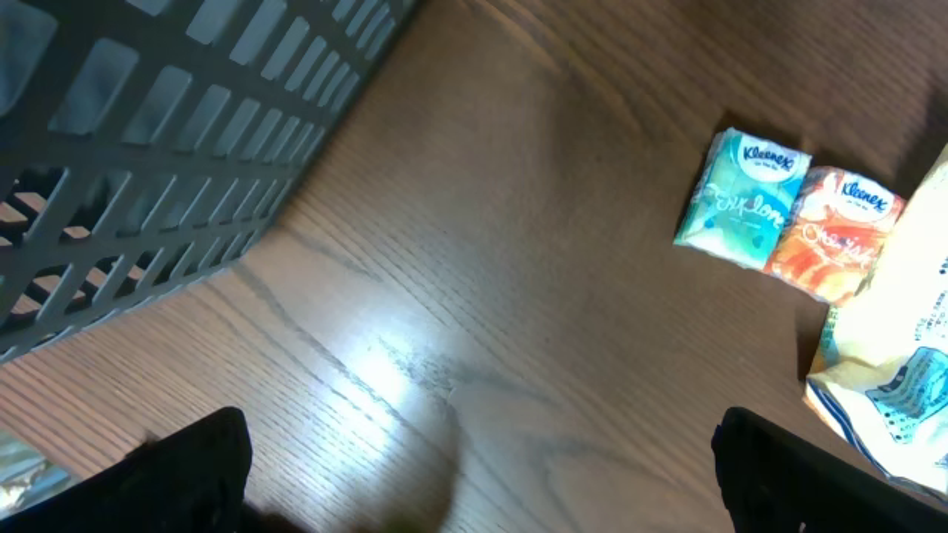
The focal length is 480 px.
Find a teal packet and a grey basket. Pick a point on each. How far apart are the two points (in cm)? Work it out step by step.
Teal packet: at (756, 171), depth ≈ 28.1 cm
Grey basket: at (175, 98), depth ≈ 15.2 cm
Offset across the image ≈ 26.1 cm
Depth offset = 28.1 − 15.2 = 12.9 cm
Total distance = √(offset across the image² + depth offset²) = √(26.1² + 12.9²) = 29.1 cm
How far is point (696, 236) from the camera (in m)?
0.290
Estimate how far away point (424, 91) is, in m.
0.313
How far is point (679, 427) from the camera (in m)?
0.333
